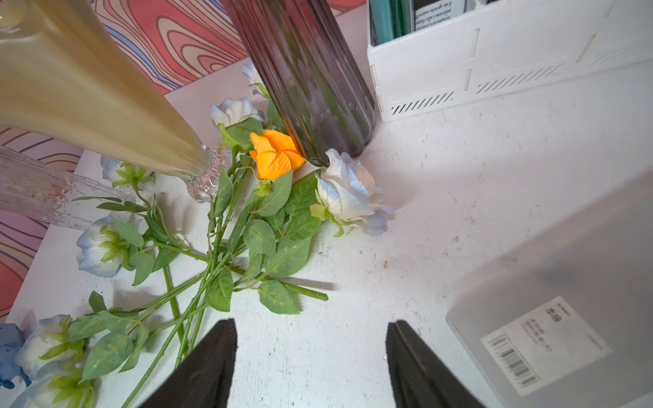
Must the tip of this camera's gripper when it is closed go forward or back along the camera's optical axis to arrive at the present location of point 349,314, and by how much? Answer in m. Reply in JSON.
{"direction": "forward", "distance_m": 0.125}

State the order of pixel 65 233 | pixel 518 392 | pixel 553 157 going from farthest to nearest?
pixel 65 233
pixel 553 157
pixel 518 392

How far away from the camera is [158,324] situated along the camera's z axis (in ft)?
1.021

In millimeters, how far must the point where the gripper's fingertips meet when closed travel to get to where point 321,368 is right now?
152

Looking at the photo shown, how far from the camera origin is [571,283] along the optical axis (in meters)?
0.151

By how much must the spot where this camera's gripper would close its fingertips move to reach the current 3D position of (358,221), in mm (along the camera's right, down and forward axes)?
(41, -34, 124)

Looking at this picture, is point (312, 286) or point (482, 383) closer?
point (482, 383)

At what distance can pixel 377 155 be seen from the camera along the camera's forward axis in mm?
265

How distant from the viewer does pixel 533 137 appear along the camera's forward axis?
209 mm

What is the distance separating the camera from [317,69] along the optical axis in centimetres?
19.3

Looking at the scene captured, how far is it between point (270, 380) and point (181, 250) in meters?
0.208

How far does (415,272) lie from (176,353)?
298 millimetres

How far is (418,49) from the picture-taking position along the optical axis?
19.6 centimetres

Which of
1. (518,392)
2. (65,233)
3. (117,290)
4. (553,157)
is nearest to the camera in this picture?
(518,392)

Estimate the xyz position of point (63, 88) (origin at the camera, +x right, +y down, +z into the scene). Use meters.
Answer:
(-0.201, -0.086, 0.182)

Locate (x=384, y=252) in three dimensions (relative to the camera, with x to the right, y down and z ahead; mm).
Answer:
(68, 45, 226)

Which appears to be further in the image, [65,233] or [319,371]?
[65,233]

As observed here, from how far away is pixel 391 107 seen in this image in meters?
0.253

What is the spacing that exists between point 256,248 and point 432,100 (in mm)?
244

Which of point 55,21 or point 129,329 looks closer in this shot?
point 55,21

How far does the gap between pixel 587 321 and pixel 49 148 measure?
3.352 feet

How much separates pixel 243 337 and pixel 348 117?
0.819 ft

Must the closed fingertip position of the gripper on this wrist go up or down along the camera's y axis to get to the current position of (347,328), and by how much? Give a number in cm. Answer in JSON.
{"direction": "down", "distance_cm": 6.0}

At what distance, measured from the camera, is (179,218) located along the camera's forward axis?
371 mm

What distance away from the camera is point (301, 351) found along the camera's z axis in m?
0.226

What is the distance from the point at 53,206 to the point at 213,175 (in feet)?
0.802

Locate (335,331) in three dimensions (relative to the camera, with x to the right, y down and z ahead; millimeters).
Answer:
(19, 115, 220)
